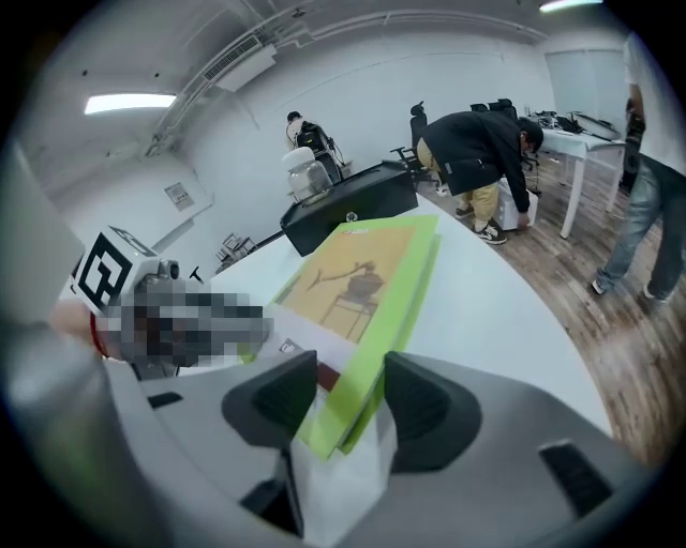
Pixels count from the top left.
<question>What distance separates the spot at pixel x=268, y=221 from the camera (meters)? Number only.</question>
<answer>3.322</answer>
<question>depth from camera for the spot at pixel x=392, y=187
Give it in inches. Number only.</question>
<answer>9.6</answer>
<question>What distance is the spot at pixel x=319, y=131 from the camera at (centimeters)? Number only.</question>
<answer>135.9</answer>
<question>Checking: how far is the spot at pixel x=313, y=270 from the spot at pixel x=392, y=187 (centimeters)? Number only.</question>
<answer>18.8</answer>
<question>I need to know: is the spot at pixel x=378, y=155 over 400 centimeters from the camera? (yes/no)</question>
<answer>no</answer>
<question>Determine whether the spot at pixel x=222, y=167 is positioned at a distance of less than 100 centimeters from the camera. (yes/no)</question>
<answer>no</answer>
